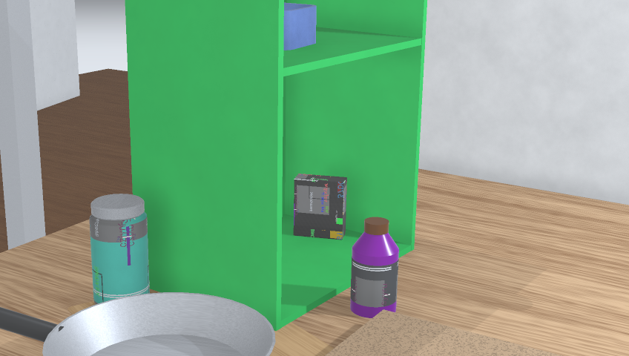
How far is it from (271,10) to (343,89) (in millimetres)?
380

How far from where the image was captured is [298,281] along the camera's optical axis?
3.942ft

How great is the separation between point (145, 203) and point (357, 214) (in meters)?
0.358

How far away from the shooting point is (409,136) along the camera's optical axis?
1.299 metres

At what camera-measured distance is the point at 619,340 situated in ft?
3.533

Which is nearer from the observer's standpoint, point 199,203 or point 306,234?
point 199,203

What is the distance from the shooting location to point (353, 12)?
1.306 m

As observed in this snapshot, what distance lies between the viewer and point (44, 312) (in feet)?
3.671

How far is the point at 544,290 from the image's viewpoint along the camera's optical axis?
121.4 centimetres

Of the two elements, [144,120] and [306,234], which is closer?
[144,120]

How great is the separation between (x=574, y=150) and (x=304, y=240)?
0.553 meters

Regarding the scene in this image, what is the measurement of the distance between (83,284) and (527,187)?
2.757 ft

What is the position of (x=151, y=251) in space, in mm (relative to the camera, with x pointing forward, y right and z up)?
(1174, -209, -95)

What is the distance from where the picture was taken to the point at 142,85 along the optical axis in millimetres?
1116

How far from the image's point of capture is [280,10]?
3.201ft

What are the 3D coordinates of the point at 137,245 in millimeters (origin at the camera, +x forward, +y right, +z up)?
(1105, -214, -81)

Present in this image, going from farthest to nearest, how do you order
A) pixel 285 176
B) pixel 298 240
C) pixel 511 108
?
pixel 511 108 → pixel 285 176 → pixel 298 240
